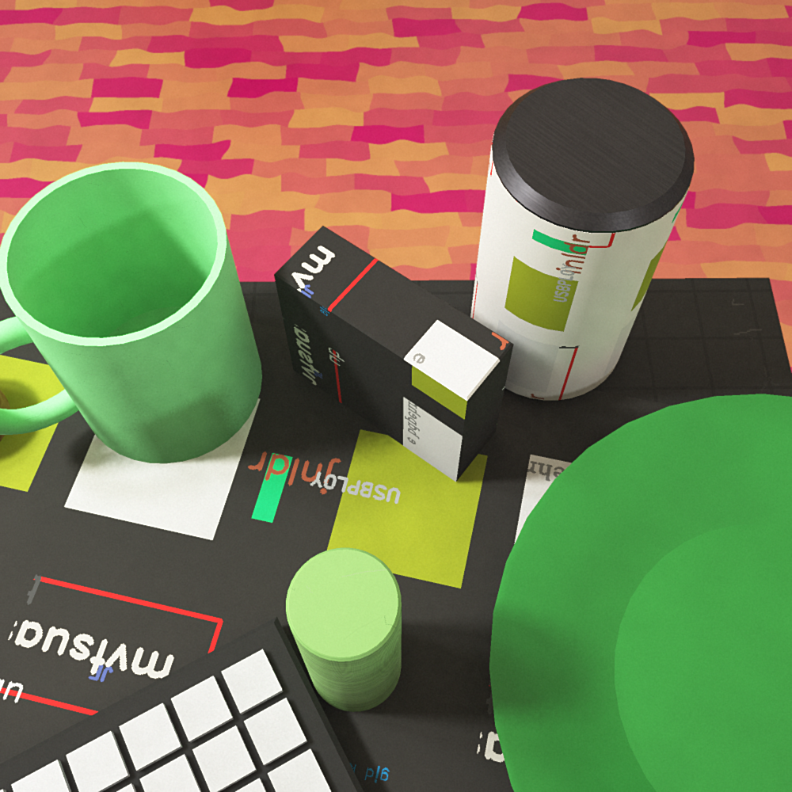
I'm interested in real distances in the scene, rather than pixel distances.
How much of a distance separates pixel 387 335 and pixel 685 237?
1039 mm

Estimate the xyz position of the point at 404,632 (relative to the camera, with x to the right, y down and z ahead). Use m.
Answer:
(0.003, 0.089, 0.351)

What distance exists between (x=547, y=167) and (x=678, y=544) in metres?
0.157

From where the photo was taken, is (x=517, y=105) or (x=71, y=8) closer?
(x=517, y=105)

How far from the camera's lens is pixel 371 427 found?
1.282 feet

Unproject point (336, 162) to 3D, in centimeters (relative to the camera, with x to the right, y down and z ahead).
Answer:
(-8.5, -33.3, 133.3)

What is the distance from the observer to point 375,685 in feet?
0.999

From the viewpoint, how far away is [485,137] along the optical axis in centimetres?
135.5

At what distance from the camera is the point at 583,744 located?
0.322 metres

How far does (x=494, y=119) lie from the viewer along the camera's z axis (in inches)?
53.98

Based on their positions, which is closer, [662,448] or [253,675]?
[253,675]

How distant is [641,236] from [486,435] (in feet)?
0.368

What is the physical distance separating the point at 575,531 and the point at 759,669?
82 millimetres

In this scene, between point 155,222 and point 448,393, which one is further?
point 155,222

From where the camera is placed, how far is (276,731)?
0.318 meters

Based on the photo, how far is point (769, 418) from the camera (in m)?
0.369

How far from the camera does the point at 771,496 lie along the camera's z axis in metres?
0.367
